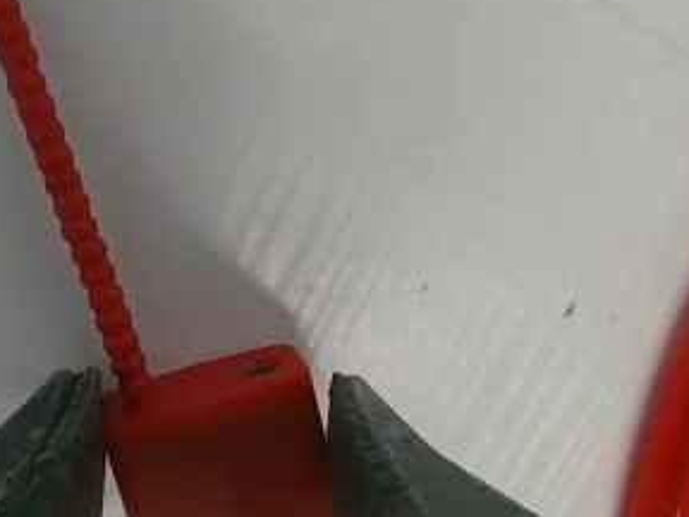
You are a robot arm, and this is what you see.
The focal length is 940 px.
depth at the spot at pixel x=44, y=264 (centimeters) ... 14.1
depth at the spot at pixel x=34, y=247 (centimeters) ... 14.0
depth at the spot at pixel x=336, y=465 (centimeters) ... 13.0
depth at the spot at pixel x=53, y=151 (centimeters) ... 13.4
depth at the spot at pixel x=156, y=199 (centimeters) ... 14.5
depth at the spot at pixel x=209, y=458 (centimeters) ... 13.8
